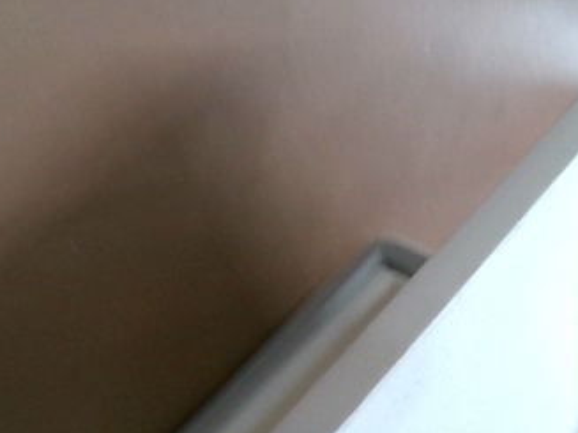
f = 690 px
the point at (x=361, y=211) depth (meters): 0.40
measured depth of the point at (x=412, y=428) (meters): 0.24
more distant of the point at (x=161, y=419) / the point at (x=310, y=395): point at (x=161, y=419)
the point at (x=566, y=407) observed depth (meters): 0.33
Distance (the point at (x=412, y=428), the point at (x=361, y=211)) (meters): 0.18
